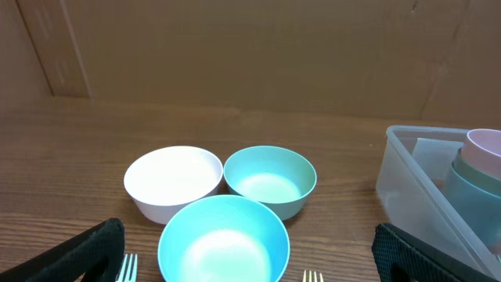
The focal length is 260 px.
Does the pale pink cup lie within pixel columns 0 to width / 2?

no

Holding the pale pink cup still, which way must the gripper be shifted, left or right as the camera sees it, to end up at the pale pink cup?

right

